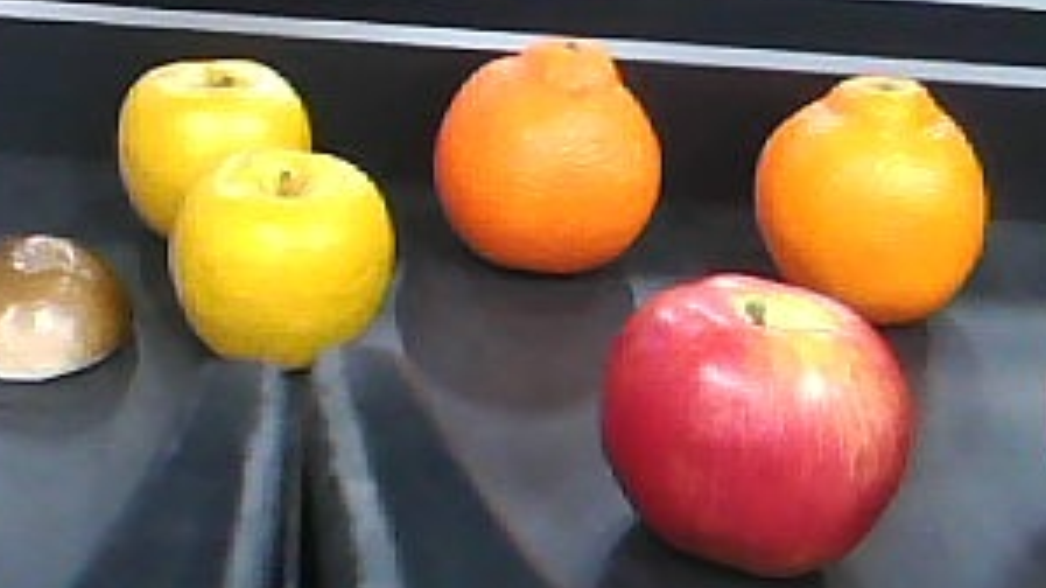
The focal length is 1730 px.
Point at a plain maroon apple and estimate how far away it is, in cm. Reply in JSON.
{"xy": [753, 400], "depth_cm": 52.9}
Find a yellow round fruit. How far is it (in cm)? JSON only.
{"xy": [281, 250], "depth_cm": 62.0}
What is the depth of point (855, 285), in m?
0.705
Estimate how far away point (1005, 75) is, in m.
0.817
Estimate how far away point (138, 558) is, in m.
0.089
